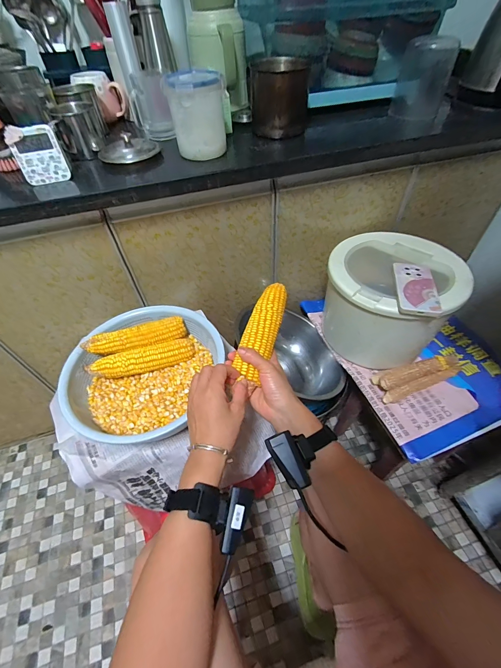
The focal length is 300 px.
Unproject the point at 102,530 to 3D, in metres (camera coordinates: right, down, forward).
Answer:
(-0.428, 0.570, 0.861)

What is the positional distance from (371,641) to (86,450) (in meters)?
0.494

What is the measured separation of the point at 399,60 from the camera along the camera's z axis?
2.174ft

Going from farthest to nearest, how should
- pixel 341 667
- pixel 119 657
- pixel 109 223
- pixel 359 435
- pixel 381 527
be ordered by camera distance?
pixel 359 435 → pixel 109 223 → pixel 341 667 → pixel 381 527 → pixel 119 657

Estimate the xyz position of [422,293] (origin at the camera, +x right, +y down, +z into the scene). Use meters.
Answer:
(0.339, -0.080, 0.583)

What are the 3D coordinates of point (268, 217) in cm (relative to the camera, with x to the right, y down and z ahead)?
(4.0, -26.1, 66.2)

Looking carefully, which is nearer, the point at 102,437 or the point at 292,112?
the point at 102,437

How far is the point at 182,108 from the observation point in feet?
1.638

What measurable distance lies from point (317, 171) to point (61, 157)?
479 millimetres

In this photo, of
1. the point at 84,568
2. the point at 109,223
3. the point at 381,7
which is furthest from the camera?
the point at 84,568

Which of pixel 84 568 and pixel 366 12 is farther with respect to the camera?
pixel 84 568

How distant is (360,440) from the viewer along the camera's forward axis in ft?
3.269

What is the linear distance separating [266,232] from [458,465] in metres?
0.900

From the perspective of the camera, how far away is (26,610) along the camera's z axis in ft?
2.484

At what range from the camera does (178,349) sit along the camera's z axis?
0.590m

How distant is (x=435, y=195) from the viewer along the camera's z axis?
743mm

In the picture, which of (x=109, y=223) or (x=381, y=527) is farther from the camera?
(x=109, y=223)

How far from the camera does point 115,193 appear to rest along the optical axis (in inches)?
20.41

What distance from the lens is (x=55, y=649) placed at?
0.711 meters

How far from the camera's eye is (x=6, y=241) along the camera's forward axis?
0.540 meters

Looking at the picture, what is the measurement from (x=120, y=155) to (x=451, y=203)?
0.800 metres

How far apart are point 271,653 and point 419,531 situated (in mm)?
661

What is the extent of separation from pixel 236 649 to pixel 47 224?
680 millimetres
